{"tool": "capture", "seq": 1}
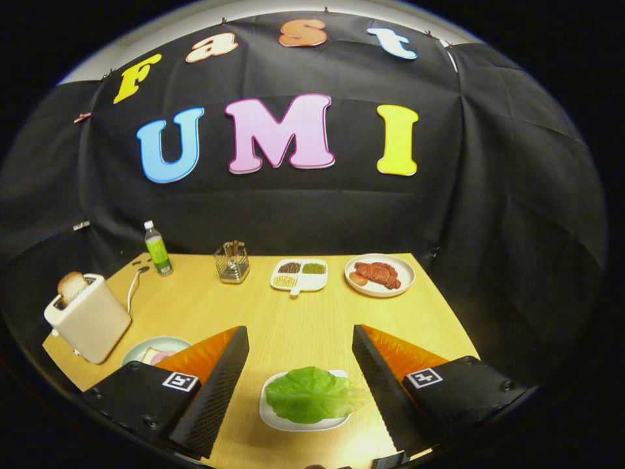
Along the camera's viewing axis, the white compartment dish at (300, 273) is 23.4 inches out.
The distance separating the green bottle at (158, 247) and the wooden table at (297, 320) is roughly 21.0 inches.
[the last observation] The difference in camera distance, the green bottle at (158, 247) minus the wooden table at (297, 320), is 5.8 inches.
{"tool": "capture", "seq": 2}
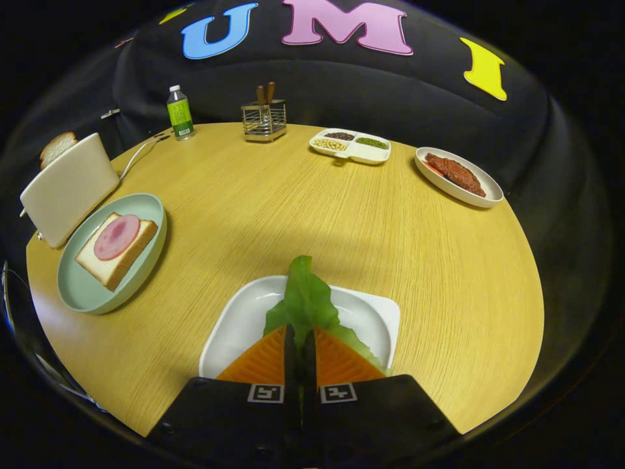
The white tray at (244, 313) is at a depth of 6.8 inches.
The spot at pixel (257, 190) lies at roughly 12.0 inches from the camera.
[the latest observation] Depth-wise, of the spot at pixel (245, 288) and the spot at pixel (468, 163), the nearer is the spot at pixel (245, 288).
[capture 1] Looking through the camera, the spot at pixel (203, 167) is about 26.2 inches away.
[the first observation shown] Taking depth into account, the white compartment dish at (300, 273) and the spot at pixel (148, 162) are 31.1 inches apart.
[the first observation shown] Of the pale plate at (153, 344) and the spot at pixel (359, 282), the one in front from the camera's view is the pale plate at (153, 344).
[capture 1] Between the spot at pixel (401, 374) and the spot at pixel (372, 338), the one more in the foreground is the spot at pixel (401, 374).
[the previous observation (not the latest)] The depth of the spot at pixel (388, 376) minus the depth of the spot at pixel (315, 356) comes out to -10.3 inches.
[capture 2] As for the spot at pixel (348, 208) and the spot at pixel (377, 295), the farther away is the spot at pixel (348, 208).
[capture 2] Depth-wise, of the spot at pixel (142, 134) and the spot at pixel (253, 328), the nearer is the spot at pixel (253, 328).
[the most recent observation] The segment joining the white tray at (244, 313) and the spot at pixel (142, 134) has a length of 46.5 inches.
